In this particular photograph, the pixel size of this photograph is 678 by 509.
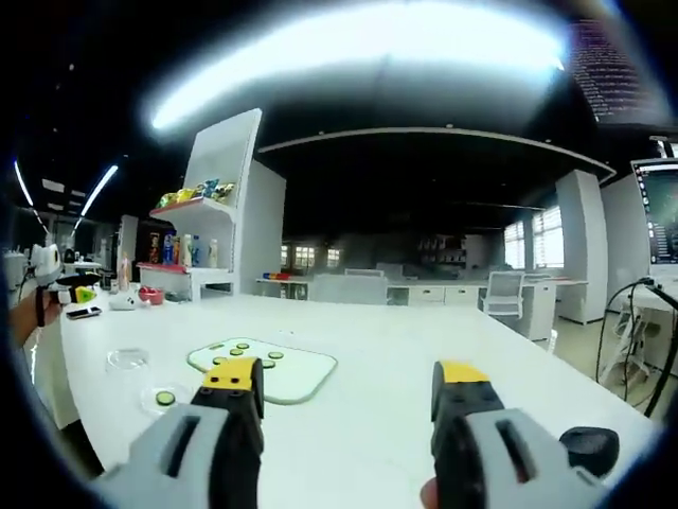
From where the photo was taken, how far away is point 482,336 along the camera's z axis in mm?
540

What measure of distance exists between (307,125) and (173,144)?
2.299 metres

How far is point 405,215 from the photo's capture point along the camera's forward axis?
4.245 metres

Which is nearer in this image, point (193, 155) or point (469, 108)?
point (193, 155)

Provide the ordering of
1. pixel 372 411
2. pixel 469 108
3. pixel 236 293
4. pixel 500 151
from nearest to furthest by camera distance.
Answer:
pixel 372 411 < pixel 236 293 < pixel 469 108 < pixel 500 151

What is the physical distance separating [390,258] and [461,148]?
2.350 meters

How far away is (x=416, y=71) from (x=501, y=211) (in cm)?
355.4

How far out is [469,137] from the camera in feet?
8.429

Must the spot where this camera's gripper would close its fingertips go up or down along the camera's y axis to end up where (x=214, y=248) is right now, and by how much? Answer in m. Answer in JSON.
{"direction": "up", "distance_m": 0.093}

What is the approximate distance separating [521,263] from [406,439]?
5.061 meters

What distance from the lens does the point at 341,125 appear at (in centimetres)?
262.7

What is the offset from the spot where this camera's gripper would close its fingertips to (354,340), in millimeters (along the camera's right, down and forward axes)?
(-2, 178, 449)

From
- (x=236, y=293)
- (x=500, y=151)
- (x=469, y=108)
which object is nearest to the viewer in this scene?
(x=236, y=293)

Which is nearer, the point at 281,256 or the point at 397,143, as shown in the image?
the point at 397,143

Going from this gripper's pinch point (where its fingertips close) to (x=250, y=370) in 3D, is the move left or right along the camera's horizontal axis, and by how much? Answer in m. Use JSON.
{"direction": "left", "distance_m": 0.058}

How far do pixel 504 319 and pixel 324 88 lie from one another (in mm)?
3478

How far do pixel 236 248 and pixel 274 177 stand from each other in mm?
2863

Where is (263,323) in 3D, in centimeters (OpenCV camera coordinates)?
(-29.1, 23.0, 68.1)

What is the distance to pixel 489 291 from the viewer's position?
2.059m

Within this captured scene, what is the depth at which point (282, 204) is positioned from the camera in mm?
3961

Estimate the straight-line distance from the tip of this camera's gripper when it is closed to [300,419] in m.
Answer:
0.201

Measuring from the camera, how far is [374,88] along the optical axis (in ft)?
6.485

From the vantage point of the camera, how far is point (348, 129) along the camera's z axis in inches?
105.83

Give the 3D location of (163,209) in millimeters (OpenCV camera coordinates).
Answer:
(-1220, -296, 1057)

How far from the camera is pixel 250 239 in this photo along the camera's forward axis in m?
3.040

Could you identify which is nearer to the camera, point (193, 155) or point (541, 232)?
point (193, 155)

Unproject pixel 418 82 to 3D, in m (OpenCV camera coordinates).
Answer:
(0.734, -1.860, 1.798)
